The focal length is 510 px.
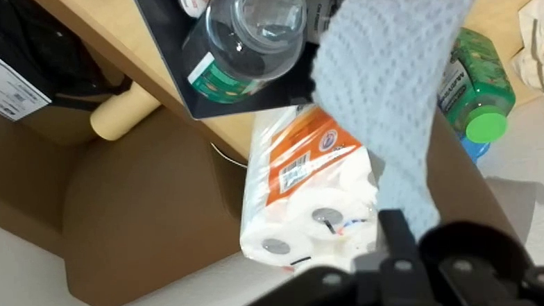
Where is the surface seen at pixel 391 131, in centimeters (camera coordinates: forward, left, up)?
(16.5, -3.9, 0.7)

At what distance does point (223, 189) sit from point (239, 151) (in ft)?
0.296

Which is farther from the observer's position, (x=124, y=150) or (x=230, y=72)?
(x=124, y=150)

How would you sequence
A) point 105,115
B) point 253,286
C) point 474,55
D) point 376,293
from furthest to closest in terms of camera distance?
point 105,115 → point 253,286 → point 474,55 → point 376,293

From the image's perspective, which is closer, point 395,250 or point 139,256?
point 395,250

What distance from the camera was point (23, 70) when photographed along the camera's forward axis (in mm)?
1244

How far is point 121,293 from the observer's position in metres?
1.294

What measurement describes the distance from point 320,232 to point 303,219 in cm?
3.6

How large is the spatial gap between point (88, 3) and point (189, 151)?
1.366ft

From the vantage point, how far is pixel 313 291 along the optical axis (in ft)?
0.368

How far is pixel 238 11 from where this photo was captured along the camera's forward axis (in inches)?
14.92

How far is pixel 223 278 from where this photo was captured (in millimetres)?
1168

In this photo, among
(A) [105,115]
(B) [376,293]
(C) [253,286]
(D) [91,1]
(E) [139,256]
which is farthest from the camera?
(A) [105,115]

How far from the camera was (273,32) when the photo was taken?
0.393m

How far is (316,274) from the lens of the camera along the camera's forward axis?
0.389 feet

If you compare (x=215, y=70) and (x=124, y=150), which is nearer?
(x=215, y=70)

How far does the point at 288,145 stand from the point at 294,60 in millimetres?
353

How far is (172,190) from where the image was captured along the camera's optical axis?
3.817 ft

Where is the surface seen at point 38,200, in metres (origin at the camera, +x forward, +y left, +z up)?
(1.401, 0.619, -0.128)

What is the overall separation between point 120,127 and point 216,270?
45.3 centimetres

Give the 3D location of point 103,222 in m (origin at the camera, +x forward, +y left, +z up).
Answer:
(1.299, 0.421, -0.175)

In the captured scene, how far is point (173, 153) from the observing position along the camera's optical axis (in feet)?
3.950

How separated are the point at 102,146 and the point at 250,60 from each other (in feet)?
3.806
